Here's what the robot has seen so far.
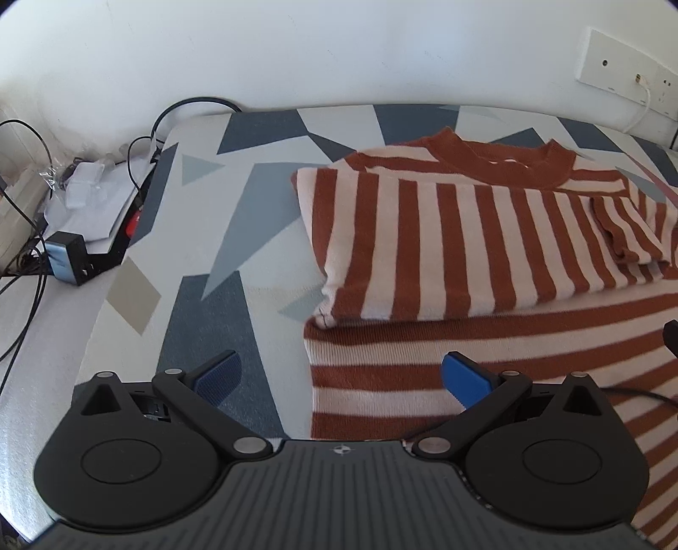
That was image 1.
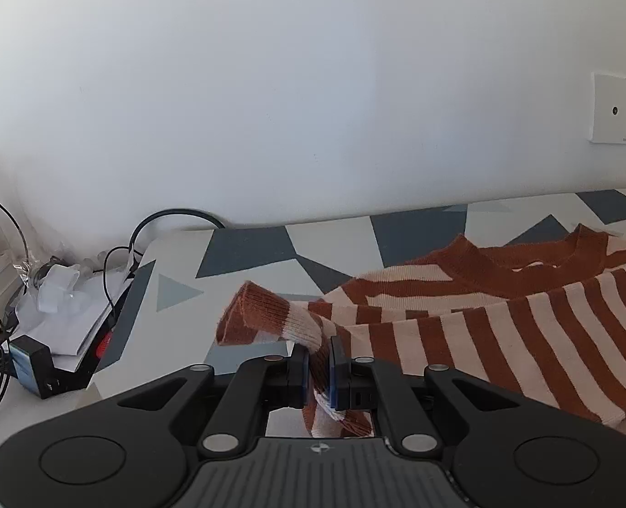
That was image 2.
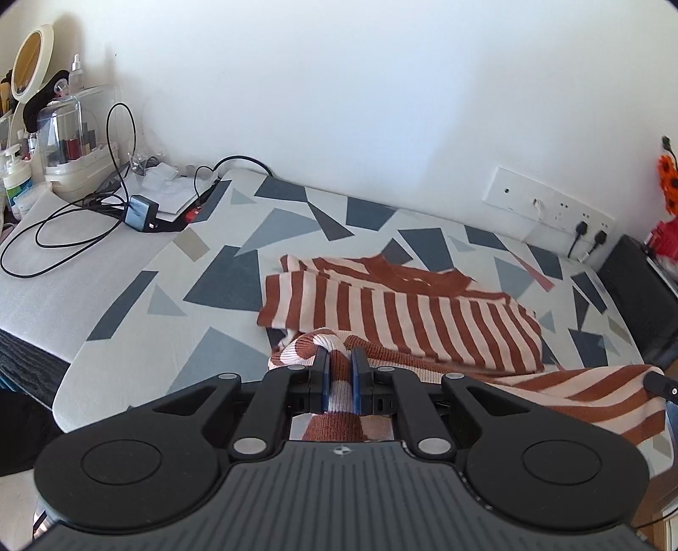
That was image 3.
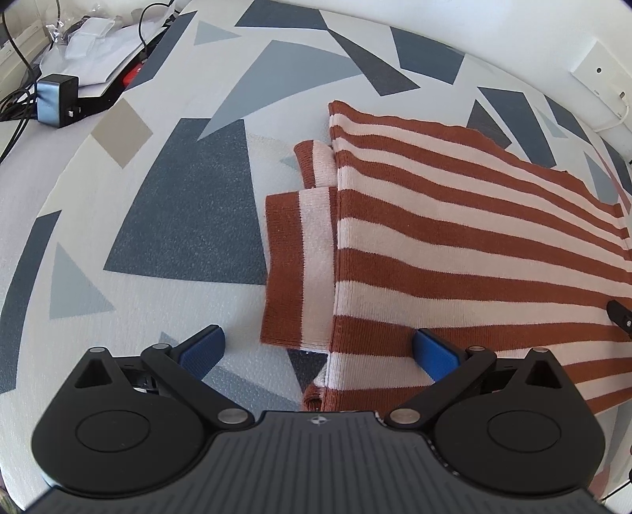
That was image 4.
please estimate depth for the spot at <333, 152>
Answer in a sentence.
The spot at <333, 152> sits about 17.5 centimetres away.
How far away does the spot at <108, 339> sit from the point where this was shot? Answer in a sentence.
I'd say 13.9 centimetres.
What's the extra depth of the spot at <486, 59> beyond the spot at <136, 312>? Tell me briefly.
Around 15.6 centimetres deeper.
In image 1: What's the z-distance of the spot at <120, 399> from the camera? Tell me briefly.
6.8 centimetres from the camera.
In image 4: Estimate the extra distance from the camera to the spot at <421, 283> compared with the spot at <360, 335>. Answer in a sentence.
I'd say 2.0 centimetres.
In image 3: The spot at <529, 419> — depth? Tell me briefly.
Estimated at 6.2 centimetres.
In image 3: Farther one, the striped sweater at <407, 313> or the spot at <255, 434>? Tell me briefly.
the striped sweater at <407, 313>
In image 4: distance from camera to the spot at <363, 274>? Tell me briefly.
14.3 centimetres from the camera.
